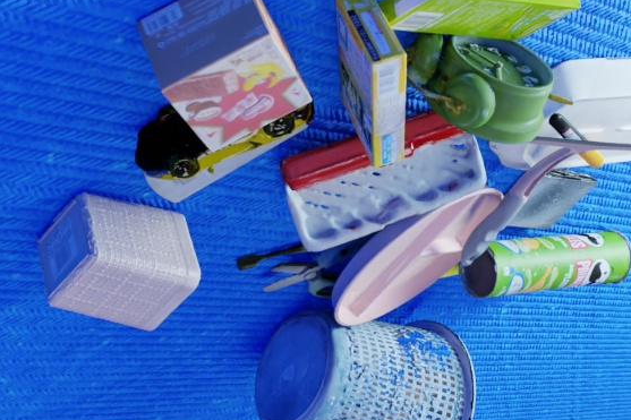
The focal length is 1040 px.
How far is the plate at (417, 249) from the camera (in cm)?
114.8
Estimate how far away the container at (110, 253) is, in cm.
94.5
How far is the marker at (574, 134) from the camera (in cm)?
109.5
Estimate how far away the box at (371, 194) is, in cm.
99.7
